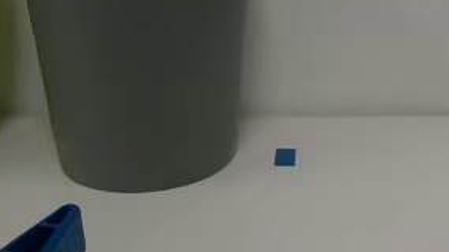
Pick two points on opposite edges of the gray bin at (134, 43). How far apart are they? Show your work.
Real size ~ 17.0 cm
Edge pixels: (36, 47), (245, 39)
Size in the image = sqrt((245 - 36)**2 + (47 - 39)**2) = 209 px
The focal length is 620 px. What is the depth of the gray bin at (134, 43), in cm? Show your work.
Depth = focal length * real size / size in the image = 620 * 17.0 / 209 = 50.4 cm
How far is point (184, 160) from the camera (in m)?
0.514
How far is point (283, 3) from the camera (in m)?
0.657
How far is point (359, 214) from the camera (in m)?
0.481
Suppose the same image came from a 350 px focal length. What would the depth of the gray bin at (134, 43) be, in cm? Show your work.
Depth = focal length * real size / size in the image = 350 * 17.0 / 209 = 28.5 cm
